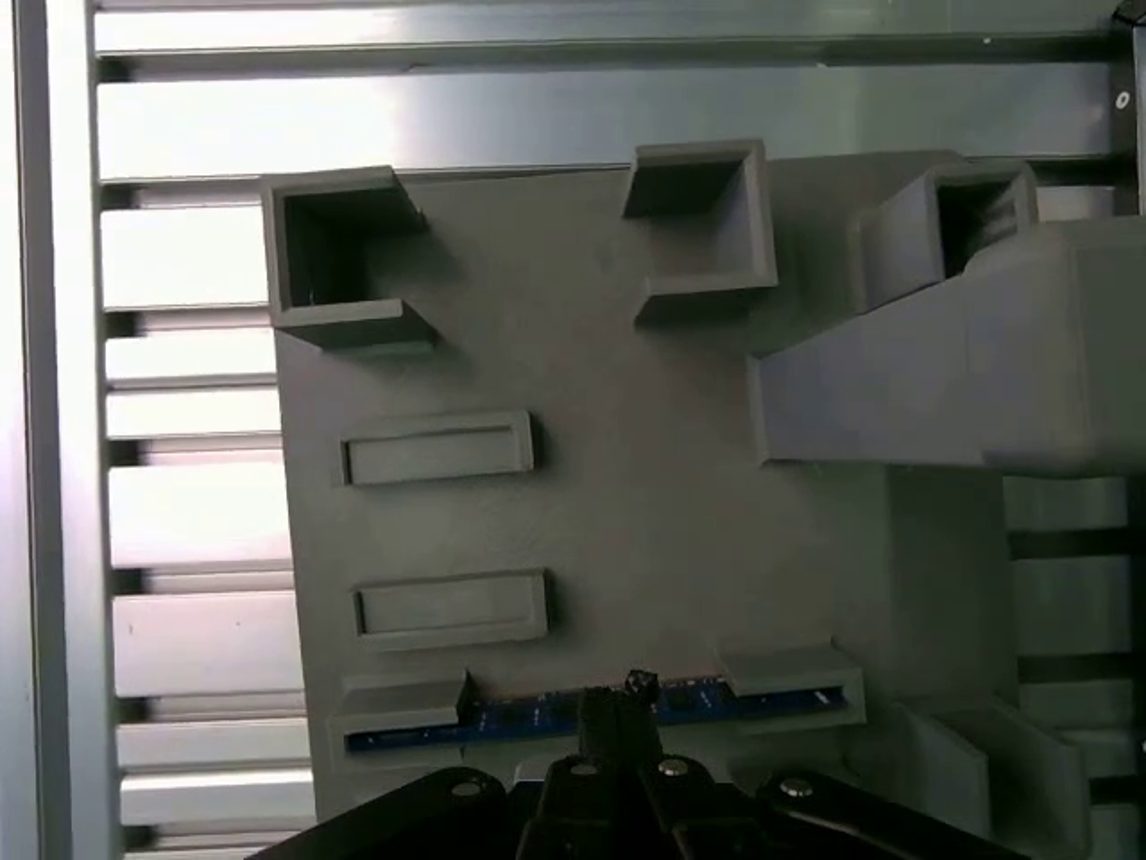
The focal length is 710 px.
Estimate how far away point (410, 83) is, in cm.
21.8
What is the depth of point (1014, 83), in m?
0.22
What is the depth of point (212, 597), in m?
0.21
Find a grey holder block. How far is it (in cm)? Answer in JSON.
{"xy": [699, 196], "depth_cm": 19.7}
